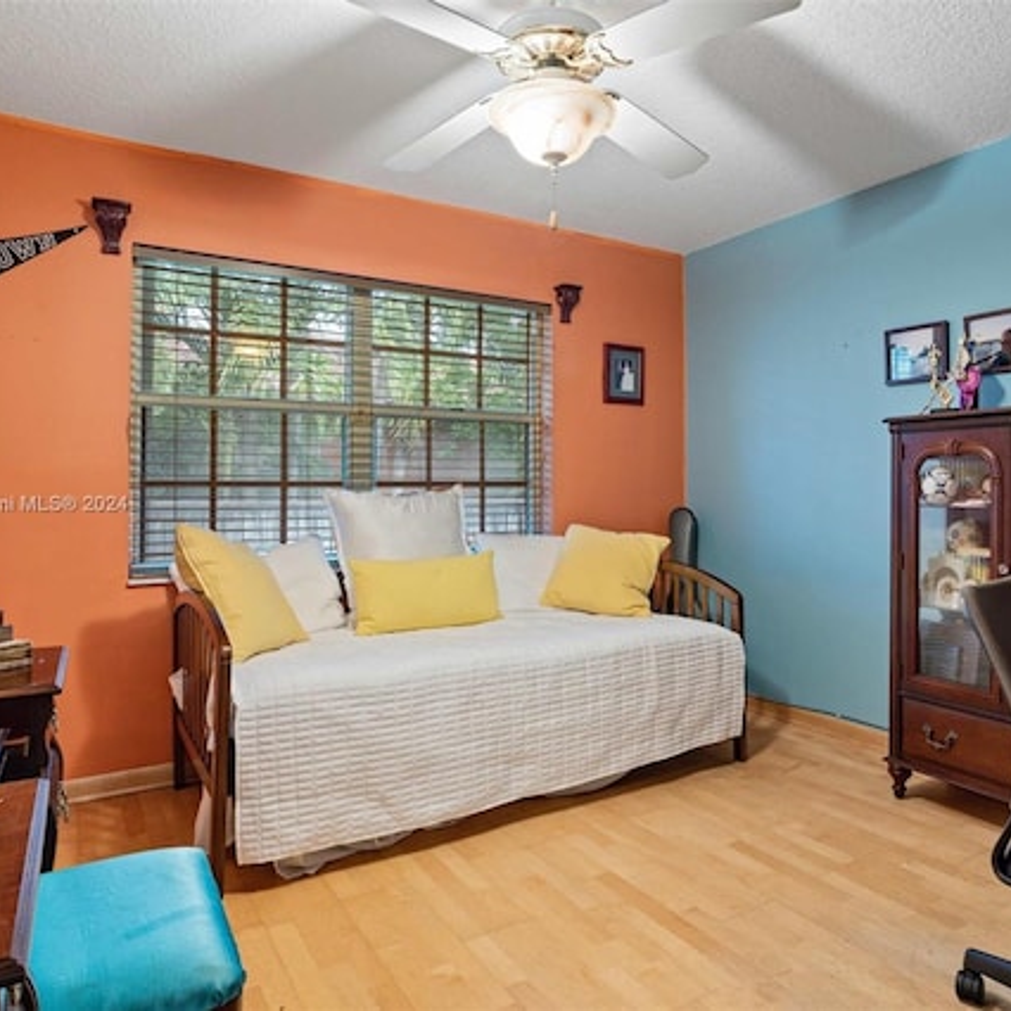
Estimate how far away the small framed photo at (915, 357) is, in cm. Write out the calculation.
Edge pixels: (883, 352), (949, 352)
Physical size: about 27.3 cm
Size in pixels = 949 - 883 = 66 px
Focal length: about 790 px
Distance from the camera = focal length * physical size / size in pixels = 790 * 27.3 / 66 = 326.8 cm
